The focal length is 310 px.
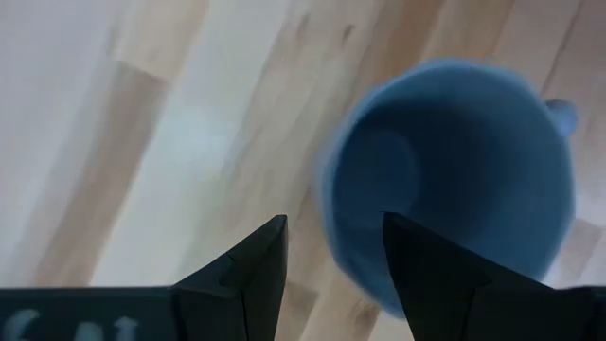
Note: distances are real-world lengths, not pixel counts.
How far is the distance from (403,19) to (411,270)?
17.1 cm

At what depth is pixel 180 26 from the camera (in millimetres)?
176

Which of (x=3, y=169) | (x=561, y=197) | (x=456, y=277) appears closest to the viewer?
(x=456, y=277)

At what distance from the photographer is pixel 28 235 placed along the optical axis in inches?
6.74

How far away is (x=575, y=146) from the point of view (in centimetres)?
21.6

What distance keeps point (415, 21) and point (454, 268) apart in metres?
0.180

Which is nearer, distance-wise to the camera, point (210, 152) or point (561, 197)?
point (561, 197)

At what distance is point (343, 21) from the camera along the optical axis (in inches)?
7.45

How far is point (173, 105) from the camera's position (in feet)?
0.585

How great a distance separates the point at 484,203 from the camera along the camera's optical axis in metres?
0.139

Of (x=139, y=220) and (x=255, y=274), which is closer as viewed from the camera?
(x=255, y=274)

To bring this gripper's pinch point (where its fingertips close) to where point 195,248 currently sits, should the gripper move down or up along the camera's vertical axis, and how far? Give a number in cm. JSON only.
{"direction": "down", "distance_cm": 2.6}

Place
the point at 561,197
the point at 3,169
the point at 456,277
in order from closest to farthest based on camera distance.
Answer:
1. the point at 456,277
2. the point at 561,197
3. the point at 3,169

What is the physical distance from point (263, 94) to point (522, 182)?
0.455ft

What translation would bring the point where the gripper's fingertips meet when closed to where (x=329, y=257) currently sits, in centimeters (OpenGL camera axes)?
(0.5, -3.4, -8.7)

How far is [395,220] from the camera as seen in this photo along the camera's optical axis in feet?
0.320

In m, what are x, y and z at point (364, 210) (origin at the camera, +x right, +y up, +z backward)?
(0.037, -0.023, -0.194)

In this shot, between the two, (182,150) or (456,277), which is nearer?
(456,277)

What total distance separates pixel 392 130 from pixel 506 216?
8.1 cm

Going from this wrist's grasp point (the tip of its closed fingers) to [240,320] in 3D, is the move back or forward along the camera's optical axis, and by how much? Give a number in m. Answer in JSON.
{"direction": "back", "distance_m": 0.053}

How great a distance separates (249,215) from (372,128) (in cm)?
9.2

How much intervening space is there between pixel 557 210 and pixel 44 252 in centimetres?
25.0

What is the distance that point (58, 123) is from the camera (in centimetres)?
17.0

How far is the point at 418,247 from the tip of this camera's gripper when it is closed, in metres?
0.036

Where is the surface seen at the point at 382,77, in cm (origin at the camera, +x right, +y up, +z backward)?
(4.8, 6.2, -19.5)

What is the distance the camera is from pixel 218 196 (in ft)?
0.607

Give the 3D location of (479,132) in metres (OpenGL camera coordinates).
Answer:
(0.076, 0.018, -0.133)
